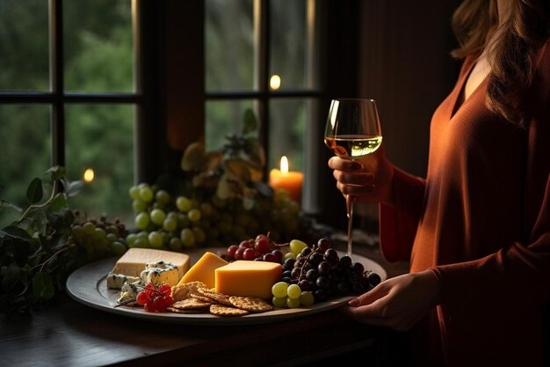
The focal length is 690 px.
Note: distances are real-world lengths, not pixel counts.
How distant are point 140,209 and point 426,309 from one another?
2.74ft

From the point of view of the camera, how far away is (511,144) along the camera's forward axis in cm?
131

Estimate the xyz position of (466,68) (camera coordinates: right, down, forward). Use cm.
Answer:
(46, -27, 164)

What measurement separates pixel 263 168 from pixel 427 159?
0.52m

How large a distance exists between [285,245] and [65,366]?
642 millimetres

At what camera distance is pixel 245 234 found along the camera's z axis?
179 cm

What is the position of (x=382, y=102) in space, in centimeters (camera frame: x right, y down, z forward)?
(34, -25, 216)

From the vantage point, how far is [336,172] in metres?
1.50

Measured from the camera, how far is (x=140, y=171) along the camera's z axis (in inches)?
76.2

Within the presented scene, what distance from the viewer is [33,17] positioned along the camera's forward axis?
1.98 m

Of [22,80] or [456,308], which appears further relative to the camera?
[22,80]

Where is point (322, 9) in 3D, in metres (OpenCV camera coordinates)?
(0.15, -0.56, 2.21)

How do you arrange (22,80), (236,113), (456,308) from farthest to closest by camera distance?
1. (22,80)
2. (236,113)
3. (456,308)

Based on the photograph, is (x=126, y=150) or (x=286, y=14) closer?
(x=286, y=14)

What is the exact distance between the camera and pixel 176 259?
4.65ft

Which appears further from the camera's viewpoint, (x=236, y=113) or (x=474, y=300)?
(x=236, y=113)

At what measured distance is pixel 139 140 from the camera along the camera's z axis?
191 centimetres

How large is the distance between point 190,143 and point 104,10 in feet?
11.2

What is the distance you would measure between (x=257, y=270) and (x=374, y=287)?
0.74 ft

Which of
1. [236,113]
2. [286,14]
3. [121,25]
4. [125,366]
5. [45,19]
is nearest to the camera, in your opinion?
[125,366]

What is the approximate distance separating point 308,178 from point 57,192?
0.87 metres

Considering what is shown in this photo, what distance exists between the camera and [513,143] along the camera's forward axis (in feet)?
4.30

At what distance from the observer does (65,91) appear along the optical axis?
1770 mm
